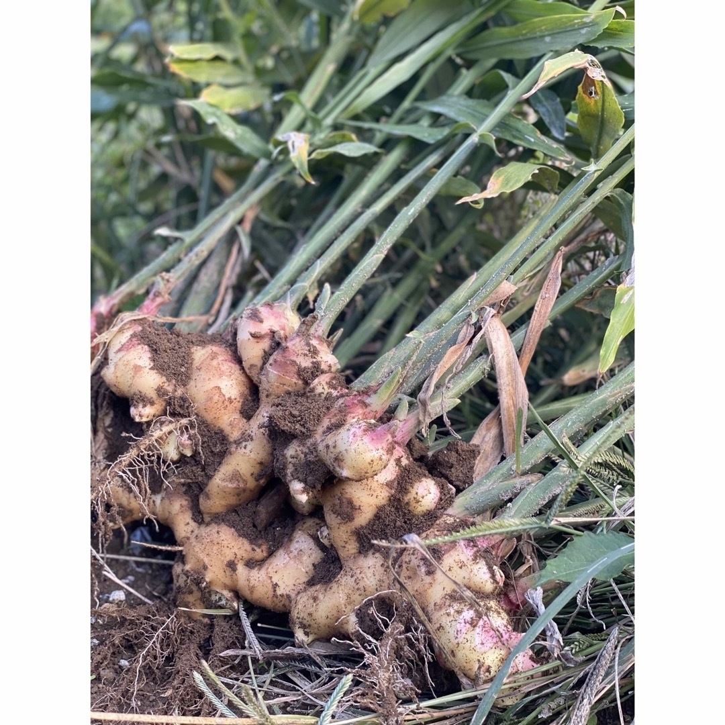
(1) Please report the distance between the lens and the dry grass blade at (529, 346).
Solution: About 71.6 cm
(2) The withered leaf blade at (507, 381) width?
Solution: About 1.5 cm
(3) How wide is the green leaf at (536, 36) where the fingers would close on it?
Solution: About 2.4 cm
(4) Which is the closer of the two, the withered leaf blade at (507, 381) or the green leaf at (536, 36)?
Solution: The withered leaf blade
